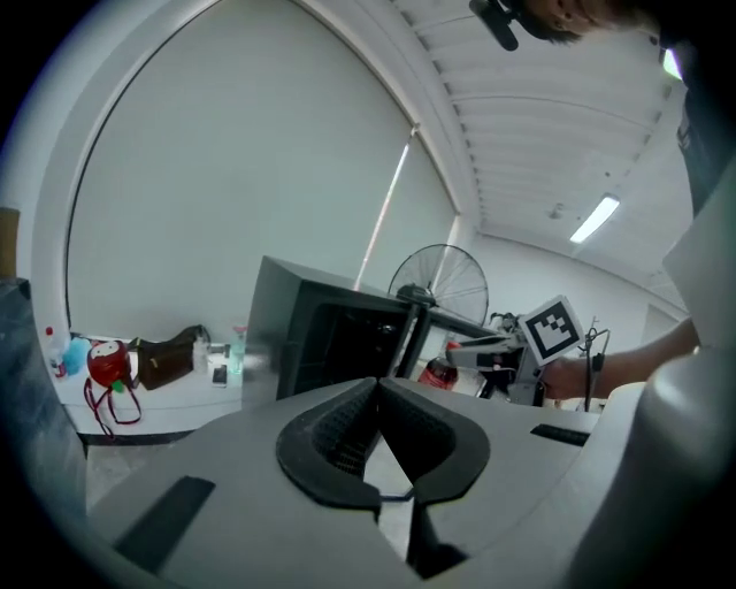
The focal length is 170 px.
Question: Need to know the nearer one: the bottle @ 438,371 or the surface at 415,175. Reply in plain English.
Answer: Depth-wise, of the bottle @ 438,371 and the surface at 415,175, the nearer is the bottle @ 438,371.

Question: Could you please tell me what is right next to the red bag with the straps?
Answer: A brown bag is right next to the red bag.

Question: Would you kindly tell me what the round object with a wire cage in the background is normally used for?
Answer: It is a fan, which is normally used to move air and cool people or a room.

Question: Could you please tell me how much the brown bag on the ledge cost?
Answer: I'm afraid I can't tell the bag's price from the photo.

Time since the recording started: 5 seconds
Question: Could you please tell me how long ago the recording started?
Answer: The recording started 5 seconds ago.

